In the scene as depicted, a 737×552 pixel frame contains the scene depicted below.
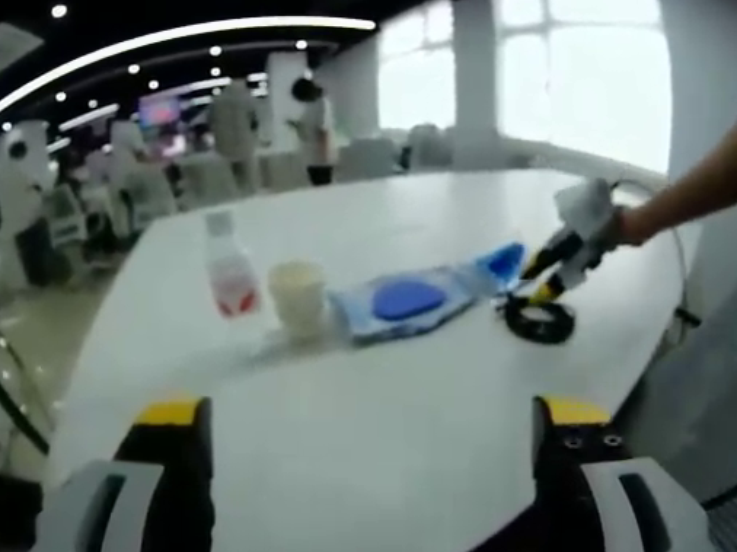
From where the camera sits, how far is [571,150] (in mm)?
2058

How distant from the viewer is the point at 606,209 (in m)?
0.276

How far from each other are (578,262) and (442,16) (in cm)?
398.5

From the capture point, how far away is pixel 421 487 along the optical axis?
201 millimetres

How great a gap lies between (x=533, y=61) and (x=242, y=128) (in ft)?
9.020

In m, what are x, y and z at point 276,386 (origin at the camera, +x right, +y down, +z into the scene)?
(-0.097, 0.117, 0.303)

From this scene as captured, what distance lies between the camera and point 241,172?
2588mm

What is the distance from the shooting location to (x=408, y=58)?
350.9cm

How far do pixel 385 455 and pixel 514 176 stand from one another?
1602mm

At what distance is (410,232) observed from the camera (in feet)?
2.303

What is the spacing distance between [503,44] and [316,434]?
3.413 m

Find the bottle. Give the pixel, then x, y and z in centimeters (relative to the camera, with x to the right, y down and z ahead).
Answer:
[232,280], at (-13.9, 0.5, 29.6)

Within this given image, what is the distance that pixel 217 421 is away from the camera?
0.256 m

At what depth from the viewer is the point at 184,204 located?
2.003 m

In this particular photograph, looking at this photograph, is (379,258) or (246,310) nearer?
(246,310)

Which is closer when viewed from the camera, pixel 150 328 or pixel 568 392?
pixel 568 392

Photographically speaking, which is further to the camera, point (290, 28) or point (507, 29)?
point (290, 28)

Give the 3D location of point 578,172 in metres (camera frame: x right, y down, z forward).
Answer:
(1.773, -0.864, 2.064)
